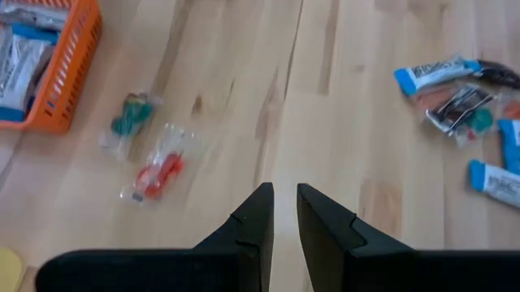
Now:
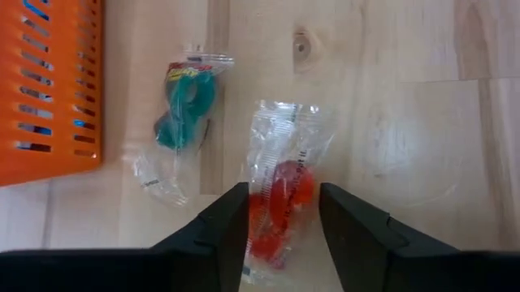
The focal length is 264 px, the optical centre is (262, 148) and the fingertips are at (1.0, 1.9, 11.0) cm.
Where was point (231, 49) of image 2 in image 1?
[163, 96]
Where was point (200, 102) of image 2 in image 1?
[141, 116]
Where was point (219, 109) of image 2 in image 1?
[149, 123]
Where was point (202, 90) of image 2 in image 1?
[144, 111]
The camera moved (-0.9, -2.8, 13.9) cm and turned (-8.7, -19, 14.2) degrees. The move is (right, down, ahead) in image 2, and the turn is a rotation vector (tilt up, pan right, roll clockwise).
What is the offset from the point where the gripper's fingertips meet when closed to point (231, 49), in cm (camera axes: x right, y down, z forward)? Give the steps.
Match in image 1: (163, 96)
Lens distortion: small
Corrected for the turn = (163, 96) rotated by (8.7, 19, -14.2) degrees = (238, 73)
Parallax in y = 73 - 49 = 24 px
Pixels from centre = 73 - 148 = -75 px
Depth = (focal length * move down - pixels from centre * move ahead) / parallax = (264 * (-2.8) - (-75) * 13.9) / 24 = (-739.2 - (-1042.5)) / 24 = 303.3 / 24 = 12.6 cm
Right of the camera = (x - centre x) * depth / focal length = (231 - 262) * 12.6 / 264 = -1.5 cm
Down from the camera = (y - centre y) * depth / focal length = (49 - 148) * 12.6 / 264 = -4.7 cm
From the fingertips = (right, down, depth) - fingertips = (-1.5, -4.7, 12.6) - (1.0, 1.9, 11.0) = (-2.5, -6.6, 1.6) cm
Would closing now pinch that exact spot? no
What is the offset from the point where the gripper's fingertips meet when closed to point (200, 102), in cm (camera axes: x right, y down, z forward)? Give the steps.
Match in image 1: (141, 116)
Lens distortion: small
Corrected for the turn = (141, 116) rotated by (8.7, 19, -14.2) degrees = (225, 98)
Parallax in x = 225 - 200 = 25 px
Pixels from centre = 225 - 262 = -37 px
Depth = (focal length * move right - pixels from centre * move ahead) / parallax = (264 * (-0.9) - (-37) * 13.9) / 25 = (-237.6 - (-514.3)) / 25 = 276.7 / 25 = 11.1 cm
Right of the camera = (x - centre x) * depth / focal length = (200 - 262) * 11.1 / 264 = -2.6 cm
Down from the camera = (y - centre y) * depth / focal length = (102 - 148) * 11.1 / 264 = -1.9 cm
From the fingertips = (right, down, depth) - fingertips = (-2.6, -1.9, 11.1) - (1.0, 1.9, 11.0) = (-3.6, -3.8, 0.1) cm
Would closing now pinch that exact spot? no
